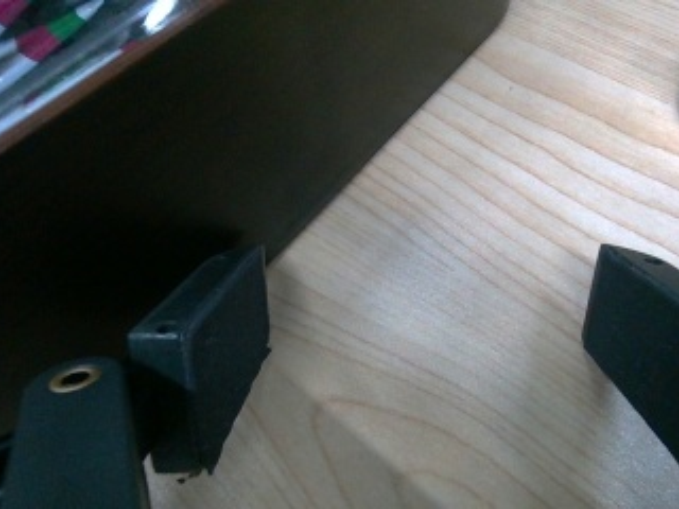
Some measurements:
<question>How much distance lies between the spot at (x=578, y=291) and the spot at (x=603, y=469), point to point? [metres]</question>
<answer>0.038 metres or so.</answer>
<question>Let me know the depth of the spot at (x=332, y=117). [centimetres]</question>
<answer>9.9 centimetres or so.</answer>
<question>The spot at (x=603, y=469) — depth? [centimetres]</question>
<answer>The camera is 8.6 centimetres from the spot at (x=603, y=469).</answer>
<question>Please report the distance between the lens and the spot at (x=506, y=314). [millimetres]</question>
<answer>The spot at (x=506, y=314) sits about 103 millimetres away.</answer>
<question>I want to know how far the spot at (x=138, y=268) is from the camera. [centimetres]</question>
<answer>Close to 7.8 centimetres.</answer>
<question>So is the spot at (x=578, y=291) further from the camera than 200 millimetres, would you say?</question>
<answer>no</answer>
